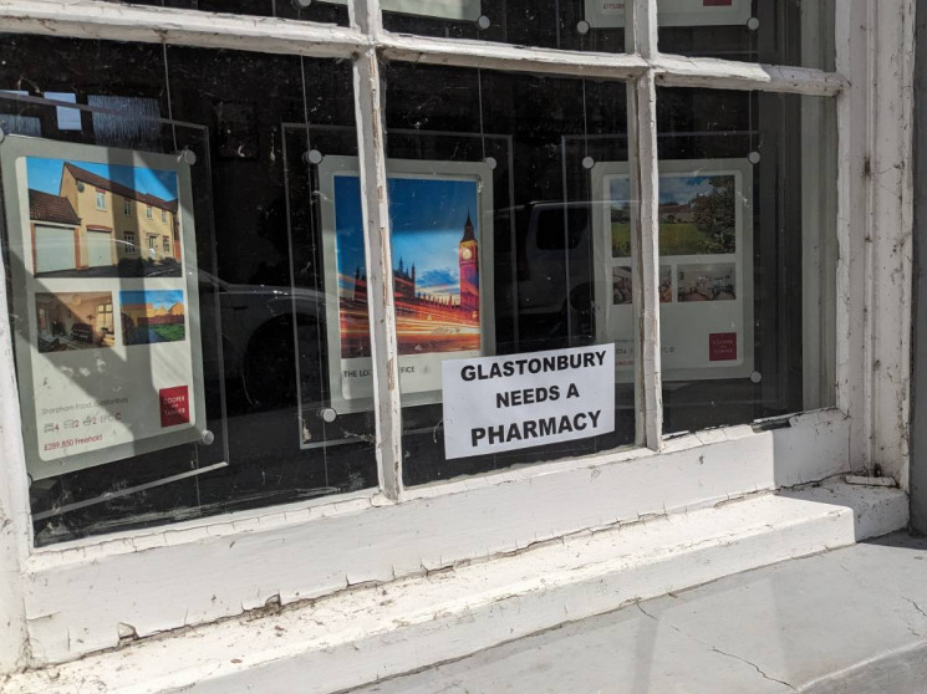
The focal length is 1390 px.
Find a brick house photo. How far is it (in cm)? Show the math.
Position in the image: (102, 219)
Edges: (29, 207), (178, 233)
Size in pixels = √((178 - 29)² + (233 - 207)²) = 151 px
True size ≈ 14.1 cm
Depth = focal length × true size / size in pixels = 1390 × 14.1 / 151 = 129.8 cm
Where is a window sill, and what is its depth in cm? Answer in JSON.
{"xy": [403, 622], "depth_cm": 136.7}
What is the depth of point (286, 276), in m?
1.40
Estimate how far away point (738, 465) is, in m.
1.67
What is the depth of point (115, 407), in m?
1.31
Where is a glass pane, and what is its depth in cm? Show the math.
Position in the image: (167, 280)
Edges: (141, 49), (189, 515)
Size in pixels = √((189 - 141)² + (515 - 49)²) = 468 px
True size ≈ 44.9 cm
Depth = focal length × true size / size in pixels = 1390 × 44.9 / 468 = 133.4 cm
